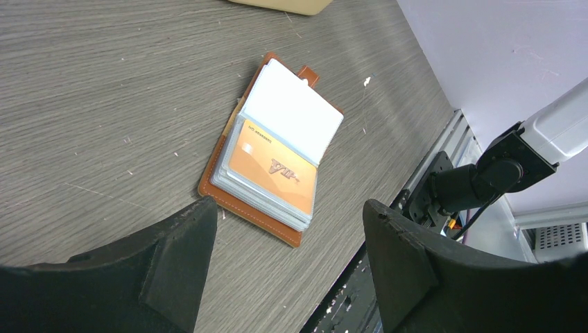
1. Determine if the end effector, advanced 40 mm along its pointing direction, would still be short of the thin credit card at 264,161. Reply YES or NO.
YES
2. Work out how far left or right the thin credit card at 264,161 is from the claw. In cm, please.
2.2 cm to the left
